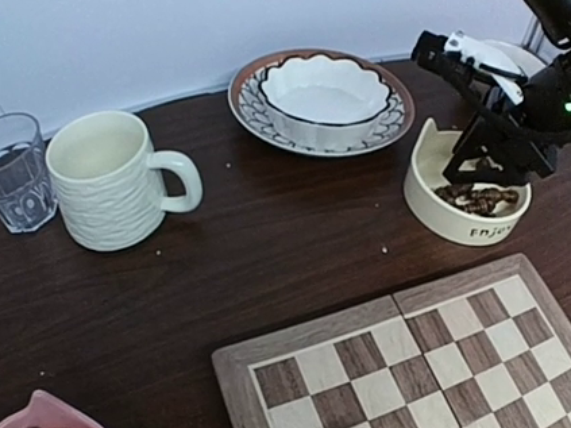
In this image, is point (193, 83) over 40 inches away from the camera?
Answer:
no
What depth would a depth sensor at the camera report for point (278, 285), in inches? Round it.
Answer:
15 inches
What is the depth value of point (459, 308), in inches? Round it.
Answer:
13 inches
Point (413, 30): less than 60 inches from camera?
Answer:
yes
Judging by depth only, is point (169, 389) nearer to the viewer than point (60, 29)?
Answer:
yes
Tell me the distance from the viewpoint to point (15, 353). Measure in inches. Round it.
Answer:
12 inches
